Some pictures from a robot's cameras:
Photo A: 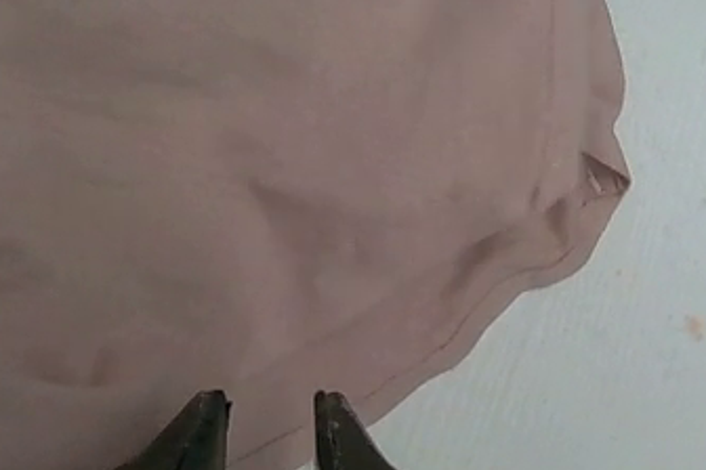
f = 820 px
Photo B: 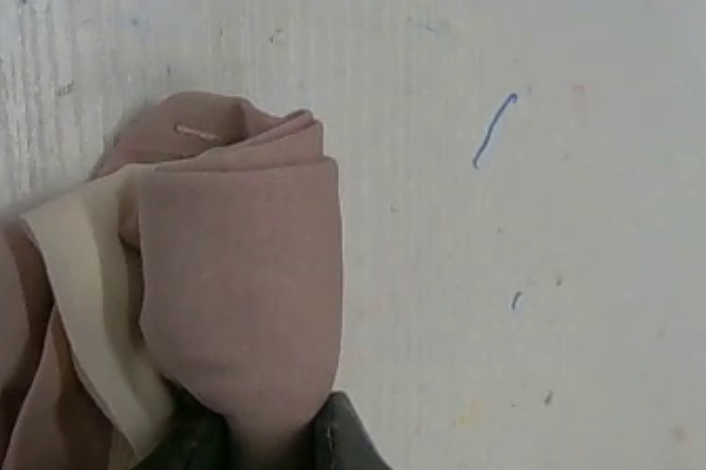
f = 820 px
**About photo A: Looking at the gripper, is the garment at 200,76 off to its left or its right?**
left

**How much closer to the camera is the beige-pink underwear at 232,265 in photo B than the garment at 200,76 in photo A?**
4.5 cm

